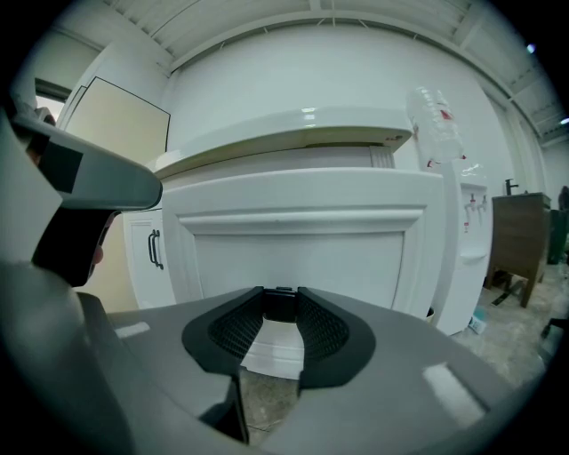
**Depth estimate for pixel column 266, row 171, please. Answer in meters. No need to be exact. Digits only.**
0.26

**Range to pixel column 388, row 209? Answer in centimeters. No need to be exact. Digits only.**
10

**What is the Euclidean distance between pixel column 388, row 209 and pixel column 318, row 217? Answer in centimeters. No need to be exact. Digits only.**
6

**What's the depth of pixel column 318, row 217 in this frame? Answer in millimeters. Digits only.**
110

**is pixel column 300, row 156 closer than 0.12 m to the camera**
No

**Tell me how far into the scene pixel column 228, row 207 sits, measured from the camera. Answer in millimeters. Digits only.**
121

